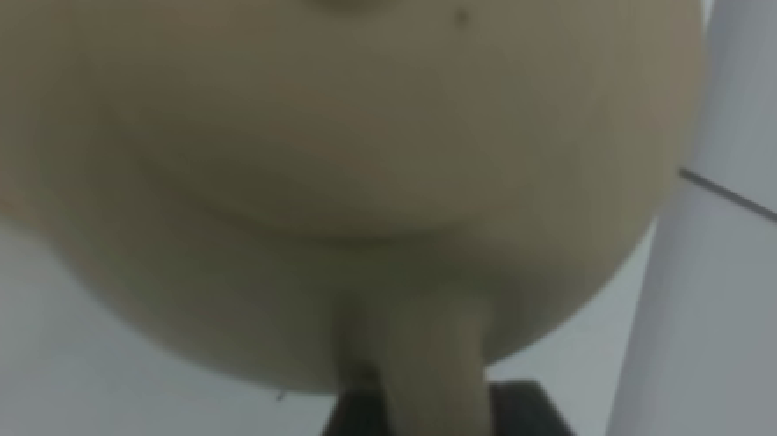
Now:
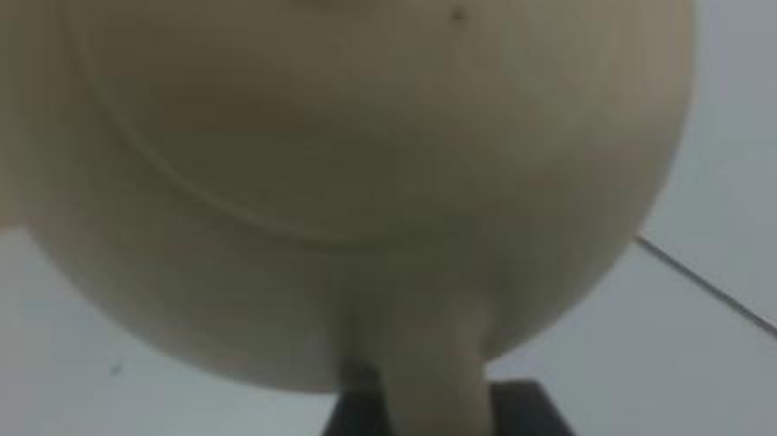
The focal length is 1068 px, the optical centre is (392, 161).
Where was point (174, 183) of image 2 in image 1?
[178, 92]
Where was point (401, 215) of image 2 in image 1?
[389, 96]
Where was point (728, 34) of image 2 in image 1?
out of view
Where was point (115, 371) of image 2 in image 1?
[271, 403]
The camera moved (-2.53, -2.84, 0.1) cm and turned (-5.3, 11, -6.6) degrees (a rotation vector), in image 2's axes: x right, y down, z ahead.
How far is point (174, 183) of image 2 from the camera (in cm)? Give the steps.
Same point in image 1: (178, 92)
Lens distortion: small
With the camera's turn undone = (178, 92) rotated by (5.3, -11, 6.6) degrees = (-34, -54)
Disparity in y = -54 - 183 = -237 px
Pixels from centre = -54 - 161 = -215 px
Depth = (focal length * move down - pixels from centre * move ahead) / disparity = (1068 * (-2.84) - (-215) * 0.1) / (-237) = (-3033.12 - (-21.5)) / (-237) = -3011.62 / (-237) = 12.7 cm
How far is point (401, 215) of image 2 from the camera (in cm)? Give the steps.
Same point in image 1: (389, 96)
Lens distortion: small
With the camera's turn undone = (389, 96) rotated by (5.3, -11, 6.6) degrees = (194, -18)
Disparity in y = -18 - 215 = -233 px
Pixels from centre = -18 - 161 = -179 px
Depth = (focal length * move down - pixels from centre * move ahead) / disparity = (1068 * (-2.84) - (-179) * 0.1) / (-233) = (-3033.12 - (-17.9)) / (-233) = -3015.22 / (-233) = 12.9 cm
